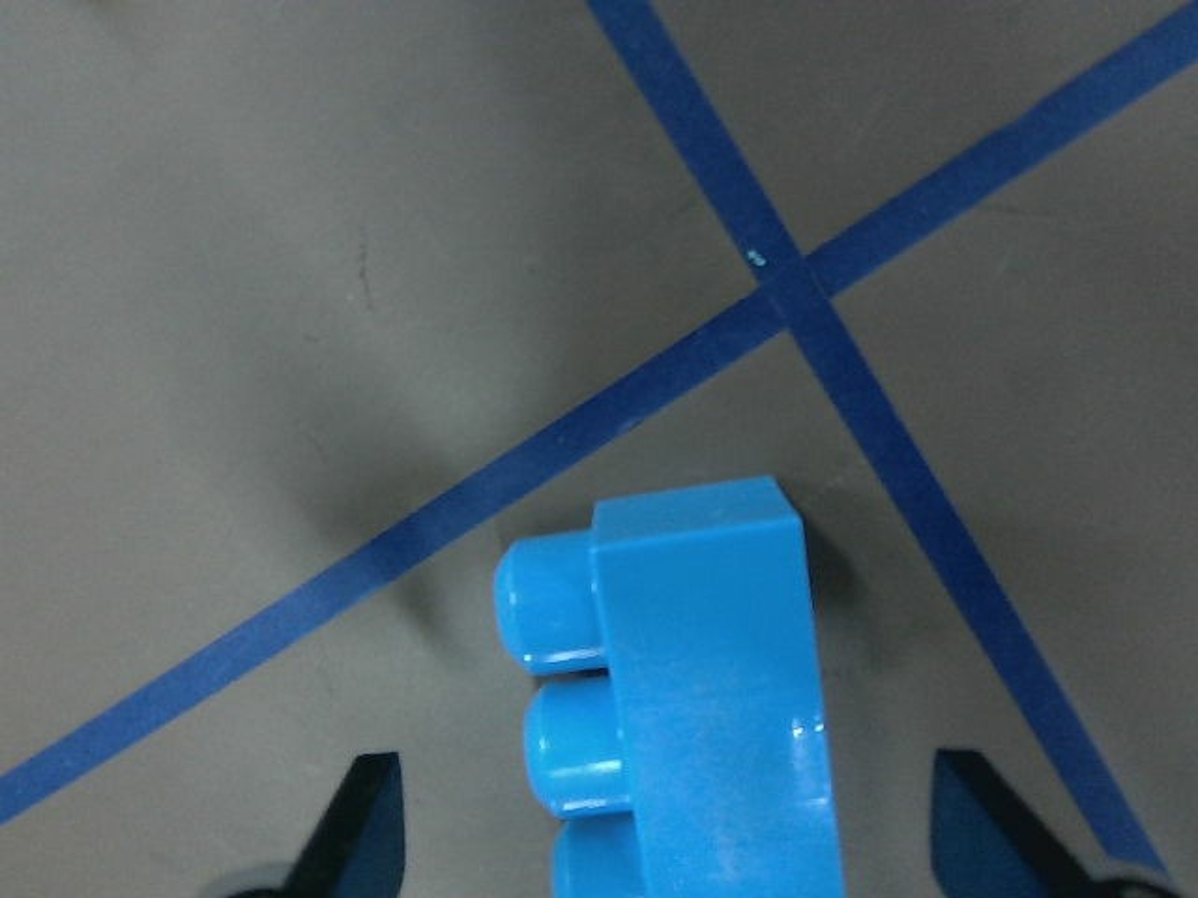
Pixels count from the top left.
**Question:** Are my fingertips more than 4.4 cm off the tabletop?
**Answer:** No.

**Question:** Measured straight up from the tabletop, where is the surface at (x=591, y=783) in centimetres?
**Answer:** 2.4

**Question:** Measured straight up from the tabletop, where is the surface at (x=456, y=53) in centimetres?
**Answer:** 0.0

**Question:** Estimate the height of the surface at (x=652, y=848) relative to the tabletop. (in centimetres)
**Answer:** 2.9

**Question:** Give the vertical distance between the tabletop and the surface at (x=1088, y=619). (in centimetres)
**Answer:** 0.0

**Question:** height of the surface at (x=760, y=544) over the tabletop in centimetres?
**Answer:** 3.1

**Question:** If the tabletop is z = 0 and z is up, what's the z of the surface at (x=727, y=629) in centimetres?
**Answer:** 3.0

